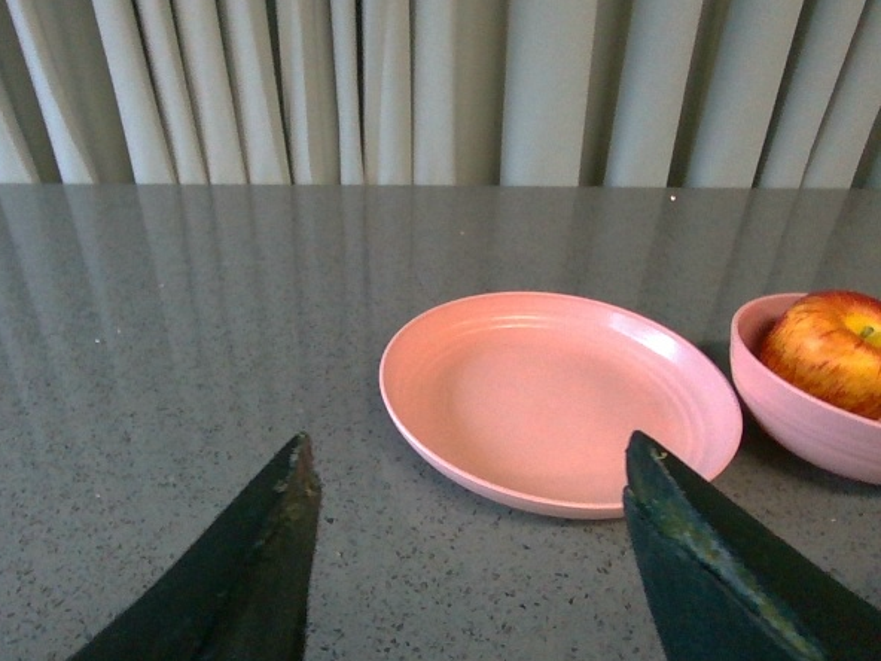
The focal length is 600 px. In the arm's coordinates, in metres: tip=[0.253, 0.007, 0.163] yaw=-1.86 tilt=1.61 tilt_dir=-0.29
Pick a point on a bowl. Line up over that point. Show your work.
Bowl: pixel (840, 441)
Going straight down, the gripper lands: below the picture
Error right in the picture ≈ 0.190 m
Error up in the picture ≈ 0.126 m
Picture right, in the arm's axes = (cos(yaw), sin(yaw)) = (cos(-1.86), sin(-1.86)) = (-0.285, -0.958)
Picture up, in the arm's axes = (-sin(yaw), cos(yaw)) = (0.958, -0.285)
Move = error right × picture right + error up × picture up = 0.190 × (-0.285, -0.958) + 0.126 × (0.958, -0.285) = (0.067, -0.218) m
New position = tip + move = (0.253, 0.007) + (0.067, -0.218) = (0.320, -0.211) m
Length of the move = √(0.067² + (-0.218)²) = 0.228 m
Lined up before the move (within 0.02 m)? 0.228 ≥ 0.02, so no
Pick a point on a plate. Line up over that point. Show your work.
Plate: pixel (521, 392)
Going straight down, the gripper lands: below the picture
Error right in the picture ≈ 0.066 m
Error up in the picture ≈ 0.214 m
Picture right, in the arm's axes = (cos(yaw), sin(yaw)) = (cos(-1.86), sin(-1.86)) = (-0.285, -0.958)
Picture up, in the arm's axes = (-sin(yaw), cos(yaw)) = (0.958, -0.285)
Move = error right × picture right + error up × picture up = 0.066 × (-0.285, -0.958) + 0.214 × (0.958, -0.285) = (0.186, -0.124) m
New position = tip + move = (0.253, 0.007) + (0.186, -0.124) = (0.439, -0.117) m
Length of the move = √(0.186² + (-0.124)²) = 0.224 m
Lined up before the move (within 0.02 m)? 0.224 ≥ 0.02, so no
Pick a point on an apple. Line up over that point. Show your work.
Apple: pixel (823, 344)
Going straight down, the gripper lands: below the picture
Error right in the picture ≈ 0.209 m
Error up in the picture ≈ 0.180 m
Picture right, in the arm's axes = (cos(yaw), sin(yaw)) = (cos(-1.86), sin(-1.86)) = (-0.285, -0.958)
Picture up, in the arm's axes = (-sin(yaw), cos(yaw)) = (0.958, -0.285)
Move = error right × picture right + error up × picture up = 0.209 × (-0.285, -0.958) + 0.180 × (0.958, -0.285) = (0.113, -0.252) m
New position = tip + move = (0.253, 0.007) + (0.113, -0.252) = (0.366, -0.245) m
Length of the move = √(0.113² + (-0.252)²) = 0.276 m
Lined up before the move (within 0.02 m)? 0.276 ≥ 0.02, so no
